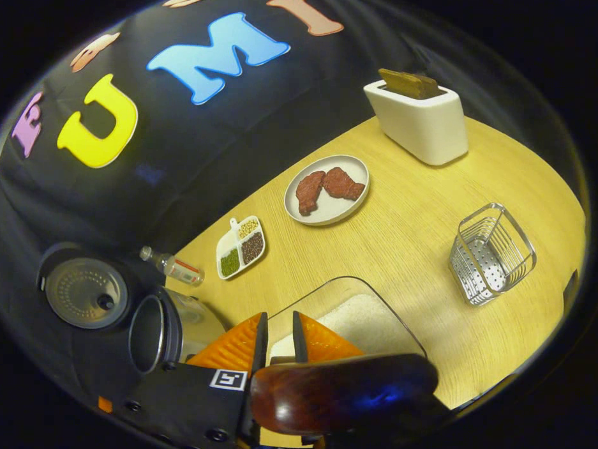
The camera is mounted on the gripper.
Depth estimate for the surface at (390,254), please.

31.0 cm

Camera distance of the cooker located at (170,328)?

23.7 cm

Let me know the depth of the table located at (433,206).

31.0 cm

